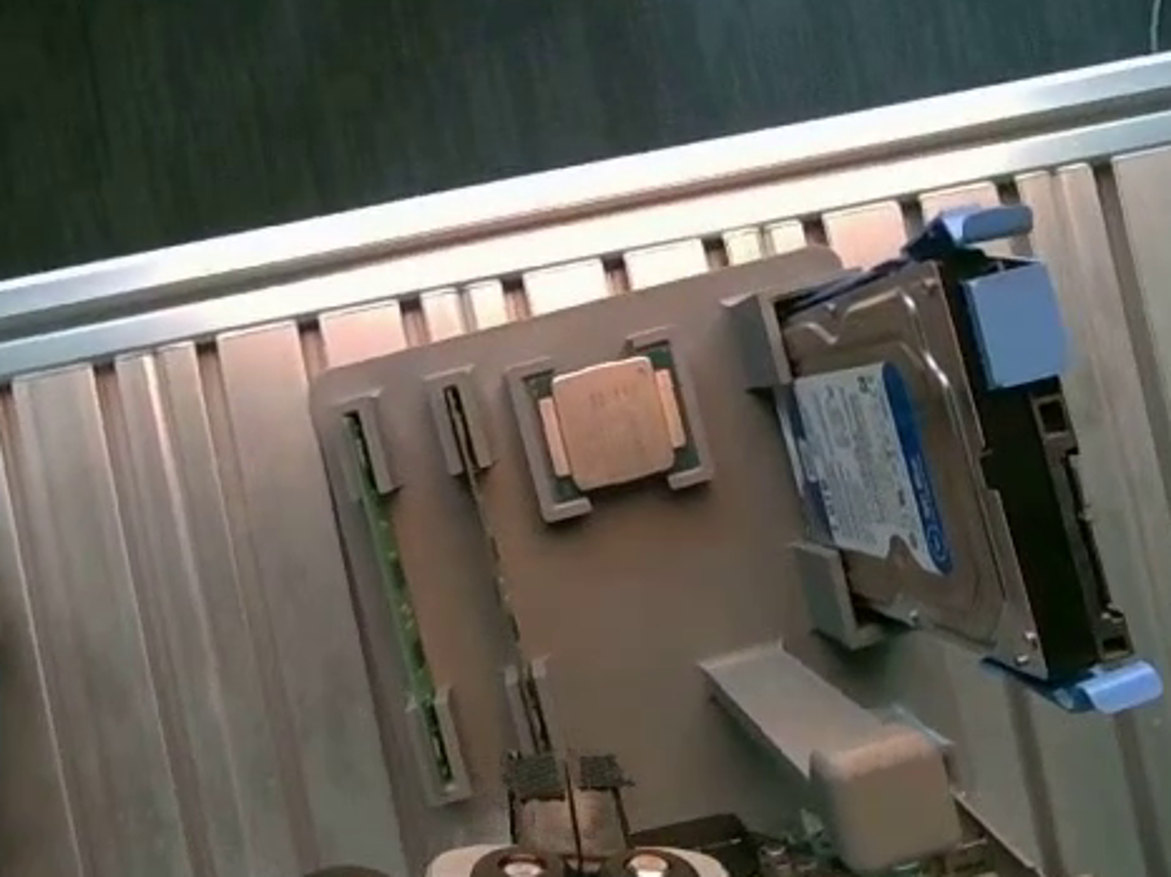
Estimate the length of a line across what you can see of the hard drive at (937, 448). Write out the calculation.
Actual span ≈ 10.3 cm
Opposite edges: (898, 265), (981, 653)
Span in the image = √((981 − 898)² + (653 − 265)²) = 397 px
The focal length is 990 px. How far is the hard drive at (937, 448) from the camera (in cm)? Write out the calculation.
Distance from the camera = focal length × actual span ÷ span in the image = 990 × 10.3 ÷ 397 = 25.7 cm
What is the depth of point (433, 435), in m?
0.372
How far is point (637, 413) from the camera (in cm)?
36.0
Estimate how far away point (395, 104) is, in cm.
124.5
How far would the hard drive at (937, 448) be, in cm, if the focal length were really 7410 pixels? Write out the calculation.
Distance from the camera = focal length × actual span ÷ span in the image = 7410 × 10.3 ÷ 397 = 192.2 cm
